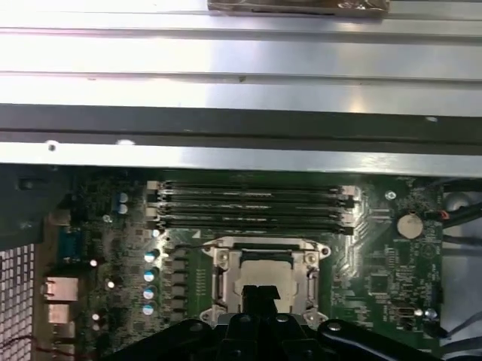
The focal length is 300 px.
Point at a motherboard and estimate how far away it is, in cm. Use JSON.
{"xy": [161, 248], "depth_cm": 24.3}
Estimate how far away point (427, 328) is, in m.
0.240
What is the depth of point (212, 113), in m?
0.092
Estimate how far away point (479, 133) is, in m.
0.091
